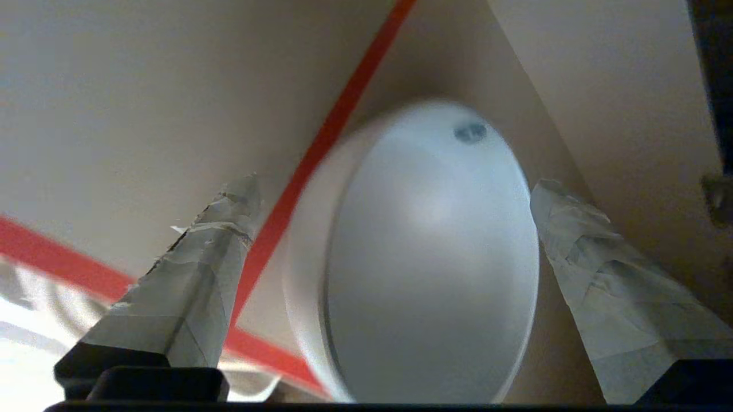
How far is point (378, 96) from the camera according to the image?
0.584ft

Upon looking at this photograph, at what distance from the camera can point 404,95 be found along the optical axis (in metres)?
0.187

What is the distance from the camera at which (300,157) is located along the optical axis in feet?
0.541

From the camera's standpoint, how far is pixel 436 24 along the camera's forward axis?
20.0 centimetres

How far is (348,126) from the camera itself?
0.171 meters

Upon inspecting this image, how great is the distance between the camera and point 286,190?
0.158 m

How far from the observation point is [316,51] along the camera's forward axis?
163 mm

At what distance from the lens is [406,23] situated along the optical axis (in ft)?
0.611
